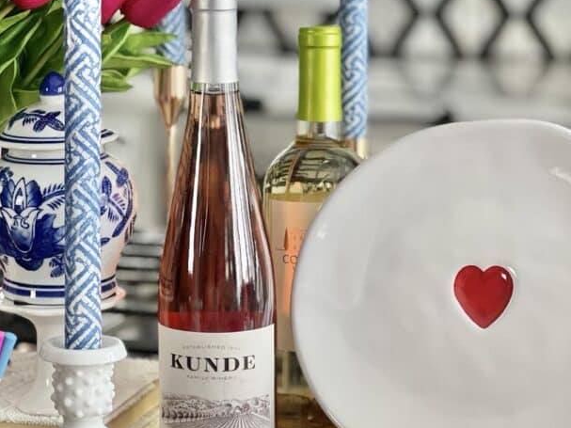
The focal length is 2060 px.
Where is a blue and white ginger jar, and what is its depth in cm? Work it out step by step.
Position in the image: (42, 203)
Endpoints: (44, 80), (54, 303)
Span in pixels = sqrt((54 - 44)^2 + (303 - 80)^2) = 223 px
Actual span ≈ 15.7 cm
Distance = focal length * actual span / span in pixels = 2060 * 15.7 / 223 = 145.0 cm
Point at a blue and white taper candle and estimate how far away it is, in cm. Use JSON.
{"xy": [83, 166], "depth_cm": 127.4}
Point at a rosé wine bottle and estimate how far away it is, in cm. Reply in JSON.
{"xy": [216, 271], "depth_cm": 137.8}
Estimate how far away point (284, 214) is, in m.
1.46
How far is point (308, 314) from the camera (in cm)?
137.3
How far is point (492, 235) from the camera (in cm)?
135.2
